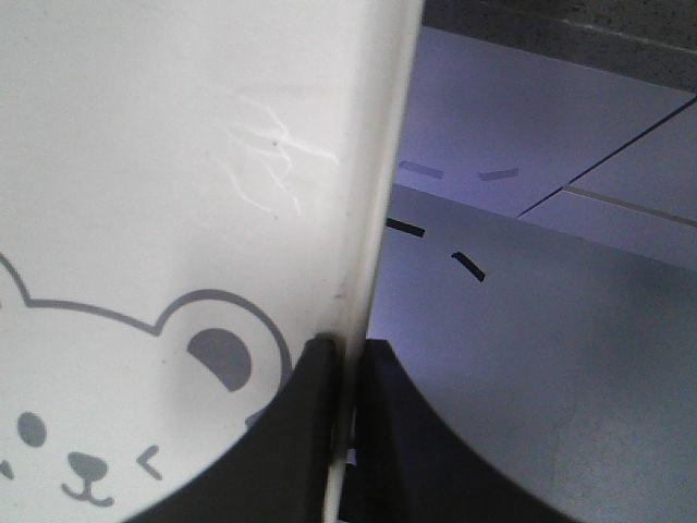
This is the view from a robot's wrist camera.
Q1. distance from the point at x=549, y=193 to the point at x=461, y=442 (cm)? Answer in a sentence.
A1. The vector from the point at x=549, y=193 to the point at x=461, y=442 has a length of 72.6cm.

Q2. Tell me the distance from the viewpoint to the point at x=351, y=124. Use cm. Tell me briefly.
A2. The camera is separated from the point at x=351, y=124 by 12.4cm.

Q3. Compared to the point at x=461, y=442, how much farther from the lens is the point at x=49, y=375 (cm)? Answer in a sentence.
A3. The depth offset of the point at x=49, y=375 relative to the point at x=461, y=442 is 7.1cm.

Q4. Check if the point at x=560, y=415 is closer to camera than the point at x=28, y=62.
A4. no

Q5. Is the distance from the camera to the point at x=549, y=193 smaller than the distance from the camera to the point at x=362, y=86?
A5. no

